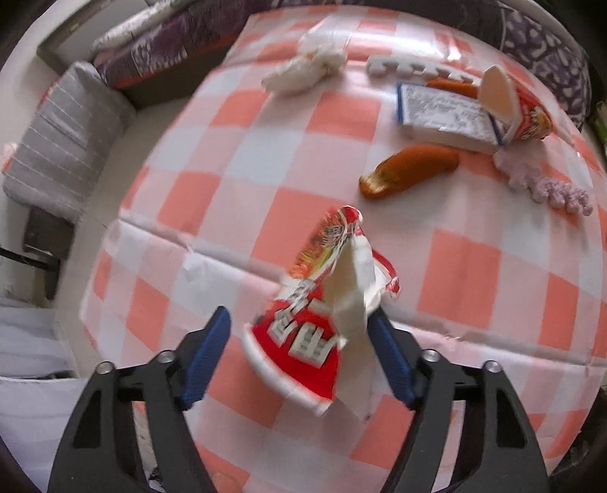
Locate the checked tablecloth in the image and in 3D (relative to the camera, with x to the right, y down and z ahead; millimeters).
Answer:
[266,212], at (-24, -28, 167)

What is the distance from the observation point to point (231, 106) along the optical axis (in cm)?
21.3

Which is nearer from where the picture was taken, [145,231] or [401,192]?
[401,192]

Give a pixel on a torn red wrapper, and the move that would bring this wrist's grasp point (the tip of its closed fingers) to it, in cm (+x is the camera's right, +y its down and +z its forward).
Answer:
(323, 303), offset (1.0, -1.4, -3.9)

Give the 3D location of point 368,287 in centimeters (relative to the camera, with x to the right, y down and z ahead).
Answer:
(2.7, 1.4, 8.8)

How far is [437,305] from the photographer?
0.405ft

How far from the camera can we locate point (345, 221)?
9.9 centimetres

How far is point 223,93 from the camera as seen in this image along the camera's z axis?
226 millimetres

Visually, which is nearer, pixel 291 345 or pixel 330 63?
pixel 291 345

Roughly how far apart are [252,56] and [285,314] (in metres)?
0.334

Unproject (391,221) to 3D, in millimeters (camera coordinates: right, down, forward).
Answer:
(60, -20, 144)

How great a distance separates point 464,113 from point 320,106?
5.08 inches

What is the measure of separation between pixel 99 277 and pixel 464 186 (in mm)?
382

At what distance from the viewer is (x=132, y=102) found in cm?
76.8

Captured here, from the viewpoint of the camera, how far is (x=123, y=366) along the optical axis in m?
0.169

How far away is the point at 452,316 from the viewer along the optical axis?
11.9 cm

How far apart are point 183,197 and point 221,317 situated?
14.1 cm

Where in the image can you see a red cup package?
(531, 114)

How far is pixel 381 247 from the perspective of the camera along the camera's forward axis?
14.2cm

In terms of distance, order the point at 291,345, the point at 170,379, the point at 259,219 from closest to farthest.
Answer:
the point at 170,379
the point at 291,345
the point at 259,219
